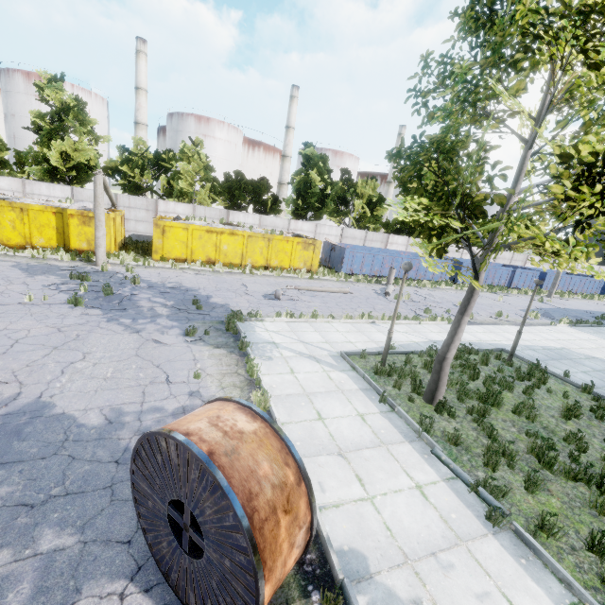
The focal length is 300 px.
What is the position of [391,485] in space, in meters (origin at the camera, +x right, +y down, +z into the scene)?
(1.57, 3.22, 5.32)

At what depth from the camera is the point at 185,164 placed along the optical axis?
26.2m

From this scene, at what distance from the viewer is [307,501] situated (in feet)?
10.3

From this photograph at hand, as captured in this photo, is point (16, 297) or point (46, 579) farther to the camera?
point (16, 297)

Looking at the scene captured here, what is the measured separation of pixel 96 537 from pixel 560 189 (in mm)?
9162

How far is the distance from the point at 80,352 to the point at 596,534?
36.2ft

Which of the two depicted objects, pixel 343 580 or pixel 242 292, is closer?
pixel 343 580

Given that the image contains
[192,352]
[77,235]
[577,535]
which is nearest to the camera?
[577,535]

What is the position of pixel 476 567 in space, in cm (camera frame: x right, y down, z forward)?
(242, 368, 420)

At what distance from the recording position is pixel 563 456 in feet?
22.4

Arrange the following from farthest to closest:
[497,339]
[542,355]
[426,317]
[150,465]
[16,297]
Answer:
[426,317]
[497,339]
[542,355]
[16,297]
[150,465]

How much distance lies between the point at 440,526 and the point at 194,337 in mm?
7840

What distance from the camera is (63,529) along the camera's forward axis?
3871mm

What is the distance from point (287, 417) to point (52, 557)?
4.09 metres

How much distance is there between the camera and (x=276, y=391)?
297 inches

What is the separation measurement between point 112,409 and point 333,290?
1407 centimetres

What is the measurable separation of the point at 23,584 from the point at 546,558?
6.67m

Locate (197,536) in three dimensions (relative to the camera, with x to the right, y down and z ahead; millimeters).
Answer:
(-1048, 2326, 3008)

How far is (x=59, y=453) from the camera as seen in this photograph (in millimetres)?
4934

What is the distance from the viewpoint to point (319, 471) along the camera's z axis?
5.31m

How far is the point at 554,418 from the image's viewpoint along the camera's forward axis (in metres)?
8.35

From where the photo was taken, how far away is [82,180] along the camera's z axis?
83.6 feet

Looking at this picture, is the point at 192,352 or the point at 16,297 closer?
the point at 192,352
